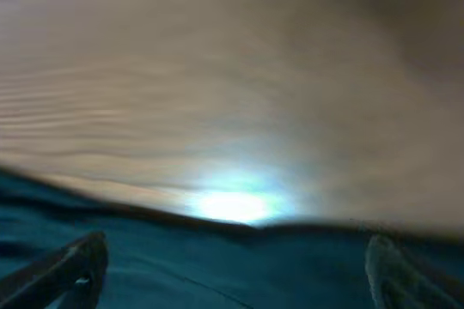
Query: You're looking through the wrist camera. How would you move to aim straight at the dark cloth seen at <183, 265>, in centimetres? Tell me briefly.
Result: Translate 4.9 cm left and 12.3 cm down.
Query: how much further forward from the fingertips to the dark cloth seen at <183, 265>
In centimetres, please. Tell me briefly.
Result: 11.2 cm ahead.
